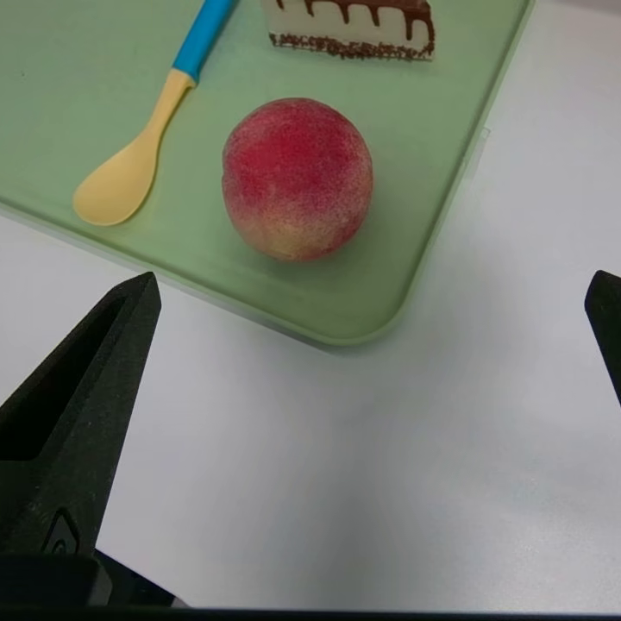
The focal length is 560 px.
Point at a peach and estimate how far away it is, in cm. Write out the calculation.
Pixel: (297, 160)
Opposite edges: (297, 98), (297, 260)
Size in pixels = 260 - 98 = 162 px
Actual size ≈ 7.2 cm
Depth = focal length * actual size / size in pixels = 560 * 7.2 / 162 = 24.9 cm
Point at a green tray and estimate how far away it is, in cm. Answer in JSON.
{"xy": [17, 91], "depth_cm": 36.0}
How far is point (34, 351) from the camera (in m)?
0.319
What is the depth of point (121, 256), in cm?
31.3
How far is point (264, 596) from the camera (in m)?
0.267
